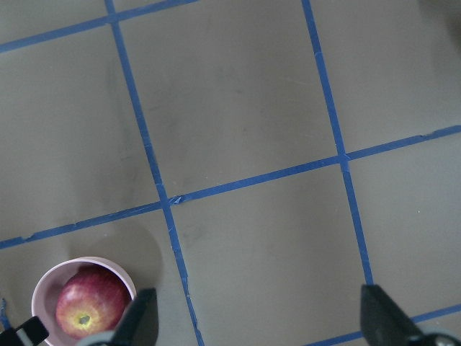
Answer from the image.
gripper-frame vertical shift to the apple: 10.1 cm down
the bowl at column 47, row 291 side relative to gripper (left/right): left
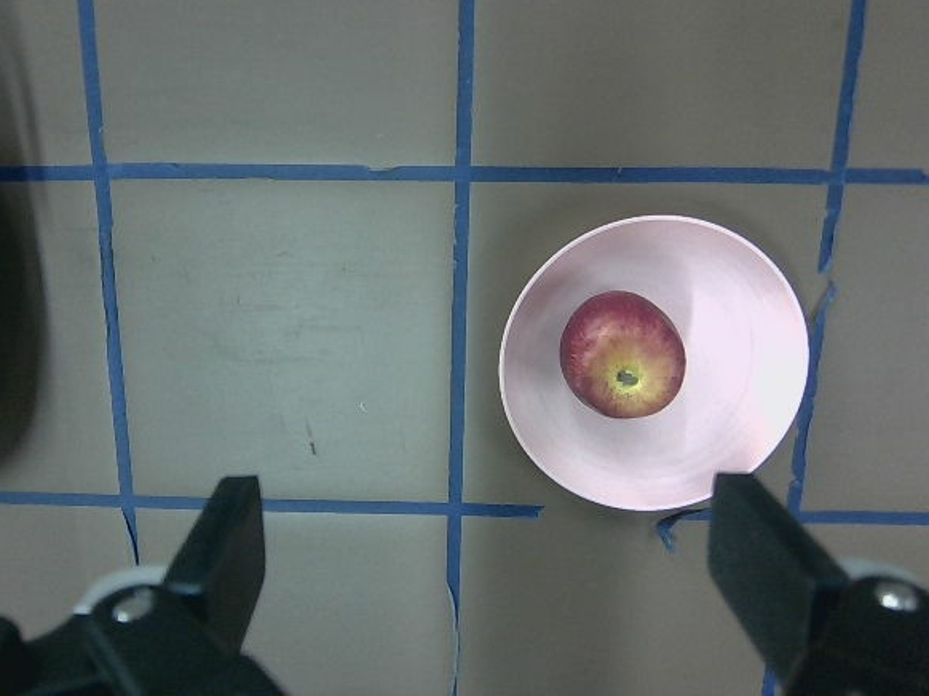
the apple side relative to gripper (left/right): right
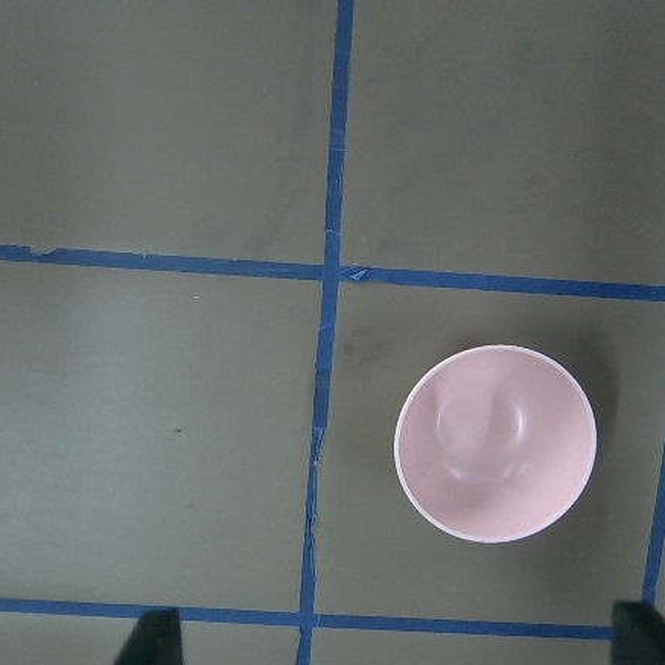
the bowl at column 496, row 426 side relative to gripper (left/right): right
